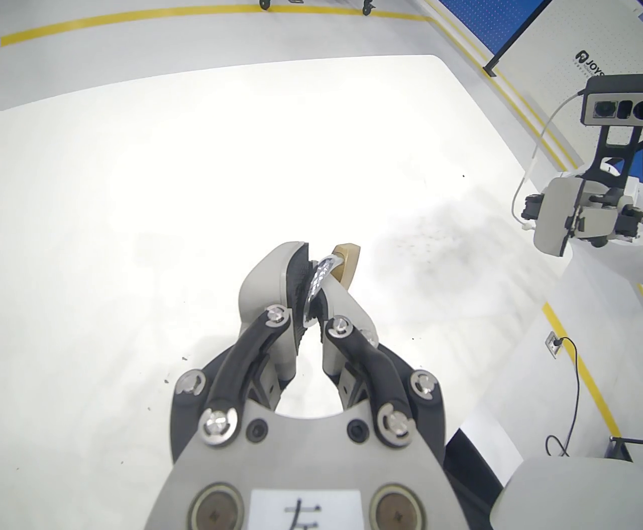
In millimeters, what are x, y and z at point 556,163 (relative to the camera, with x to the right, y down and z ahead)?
(2463, -1024, 2226)

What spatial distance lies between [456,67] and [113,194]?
9.795 feet

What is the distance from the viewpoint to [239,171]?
29.9cm

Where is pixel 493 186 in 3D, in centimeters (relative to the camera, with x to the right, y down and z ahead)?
(36.2, -15.8, 46.5)

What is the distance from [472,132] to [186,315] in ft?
2.113

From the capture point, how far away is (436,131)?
46.0cm

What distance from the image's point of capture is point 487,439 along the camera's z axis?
2.042 feet

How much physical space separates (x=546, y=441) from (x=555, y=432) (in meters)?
0.124

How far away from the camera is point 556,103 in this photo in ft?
6.659

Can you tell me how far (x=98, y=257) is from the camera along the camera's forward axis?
8.84 inches

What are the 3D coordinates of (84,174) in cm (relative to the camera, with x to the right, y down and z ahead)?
(-24.4, -9.8, 24.1)

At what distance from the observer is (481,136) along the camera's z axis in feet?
1.685

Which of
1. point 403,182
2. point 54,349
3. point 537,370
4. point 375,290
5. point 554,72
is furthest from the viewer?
point 554,72

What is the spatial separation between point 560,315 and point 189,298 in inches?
90.08

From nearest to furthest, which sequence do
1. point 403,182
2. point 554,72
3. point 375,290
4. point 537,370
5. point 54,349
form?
1. point 54,349
2. point 375,290
3. point 403,182
4. point 537,370
5. point 554,72

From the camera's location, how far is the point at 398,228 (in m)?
0.351

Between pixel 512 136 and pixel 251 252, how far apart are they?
9.109ft

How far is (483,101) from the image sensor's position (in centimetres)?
203.6

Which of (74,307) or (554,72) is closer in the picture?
(74,307)

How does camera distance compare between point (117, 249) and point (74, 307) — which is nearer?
point (74, 307)

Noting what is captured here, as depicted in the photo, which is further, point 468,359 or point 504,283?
point 504,283

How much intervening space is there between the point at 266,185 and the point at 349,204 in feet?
0.383

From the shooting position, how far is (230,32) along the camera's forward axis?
1330 mm
